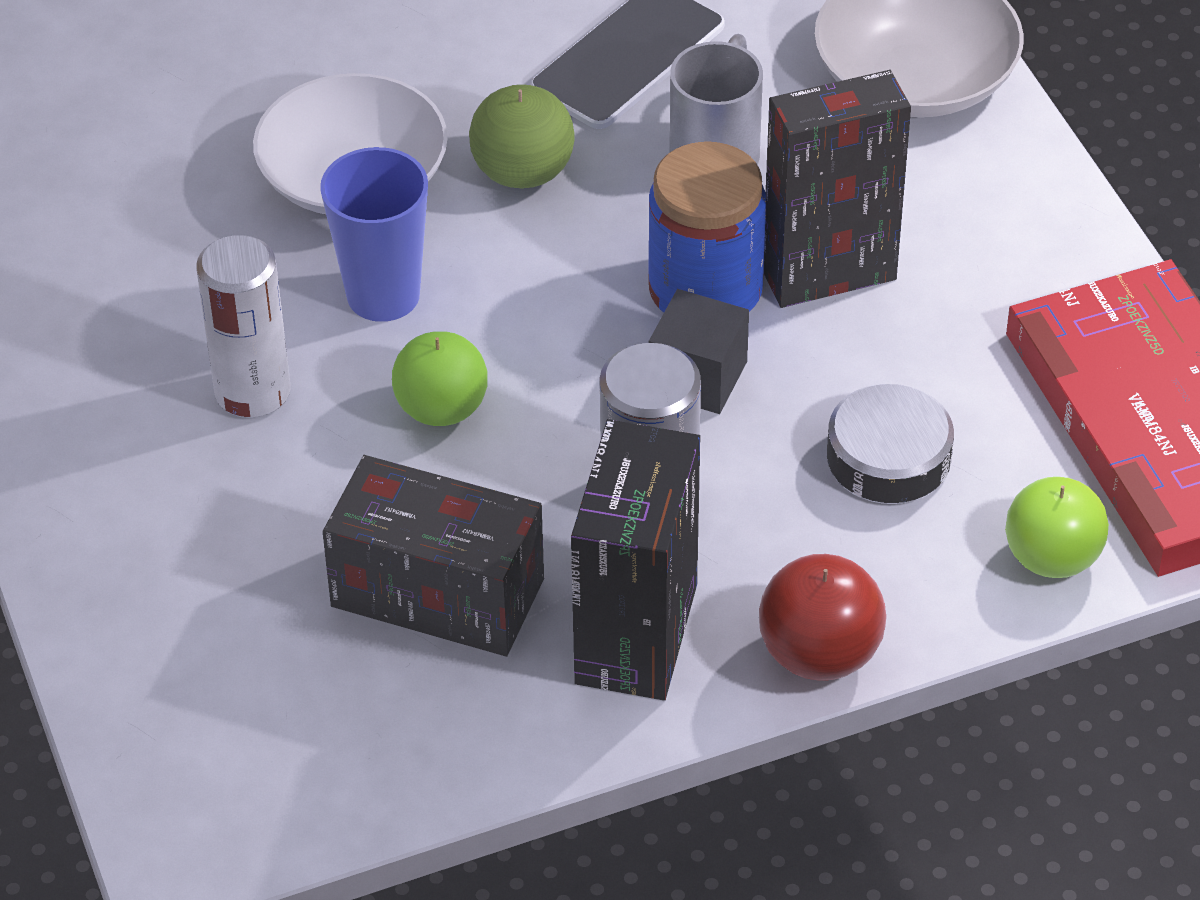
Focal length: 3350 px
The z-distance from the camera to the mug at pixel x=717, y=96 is 249 cm.
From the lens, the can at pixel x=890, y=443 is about 225 cm away.
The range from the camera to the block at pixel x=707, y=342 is 229 cm.
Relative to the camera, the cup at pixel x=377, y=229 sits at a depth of 229 cm.
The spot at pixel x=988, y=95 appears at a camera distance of 248 cm.
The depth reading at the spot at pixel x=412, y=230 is 231 cm.
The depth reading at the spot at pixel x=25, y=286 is 241 cm.
